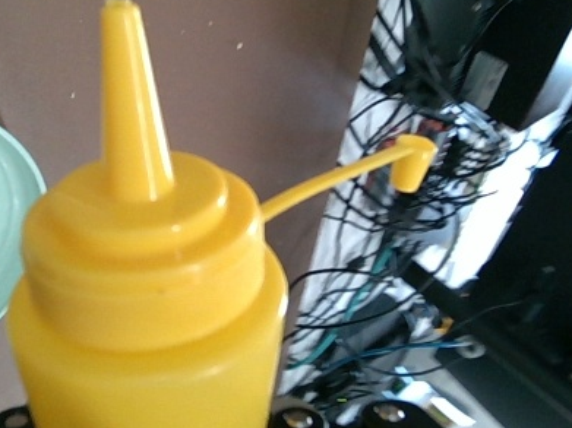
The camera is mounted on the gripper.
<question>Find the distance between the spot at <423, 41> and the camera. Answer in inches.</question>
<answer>About 19.7in.</answer>
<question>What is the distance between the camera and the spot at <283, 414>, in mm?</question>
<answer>About 119mm.</answer>
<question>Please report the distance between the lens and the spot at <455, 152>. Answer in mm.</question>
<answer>About 676mm from the camera.</answer>
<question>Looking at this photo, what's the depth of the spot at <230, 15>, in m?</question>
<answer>That's 0.357m.</answer>
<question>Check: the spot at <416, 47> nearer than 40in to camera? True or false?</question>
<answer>true</answer>
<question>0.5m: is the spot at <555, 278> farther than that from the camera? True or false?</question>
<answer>true</answer>
